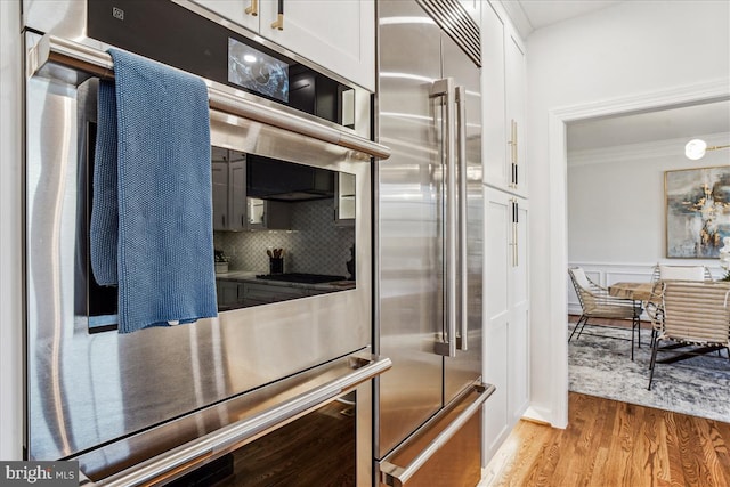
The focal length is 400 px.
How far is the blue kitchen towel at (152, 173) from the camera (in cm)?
54.6
